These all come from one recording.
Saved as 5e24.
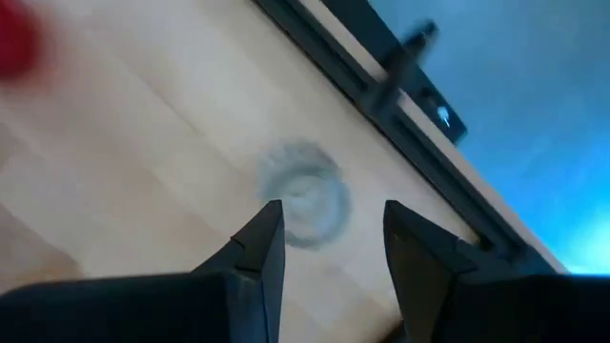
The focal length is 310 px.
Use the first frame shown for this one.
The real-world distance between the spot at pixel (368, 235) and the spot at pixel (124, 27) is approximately 24.8 cm.
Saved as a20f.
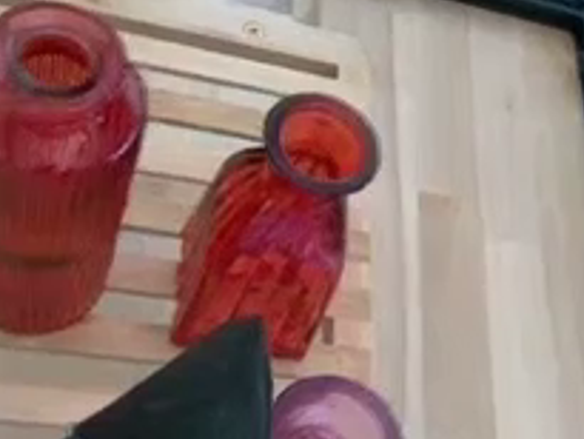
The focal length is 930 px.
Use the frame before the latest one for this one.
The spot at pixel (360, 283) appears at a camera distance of 26.0 cm.
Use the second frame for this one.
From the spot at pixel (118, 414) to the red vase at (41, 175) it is 19.6 cm.
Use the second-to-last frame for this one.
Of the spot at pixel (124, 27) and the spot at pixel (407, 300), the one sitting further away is the spot at pixel (124, 27).
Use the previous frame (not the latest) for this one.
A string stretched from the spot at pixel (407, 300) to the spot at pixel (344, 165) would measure 16.6 cm.
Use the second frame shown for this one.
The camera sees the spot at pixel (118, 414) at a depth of 8.2 cm.
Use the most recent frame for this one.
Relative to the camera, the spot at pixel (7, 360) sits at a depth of 34.3 cm.
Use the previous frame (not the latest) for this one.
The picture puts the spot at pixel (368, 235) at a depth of 25.7 cm.
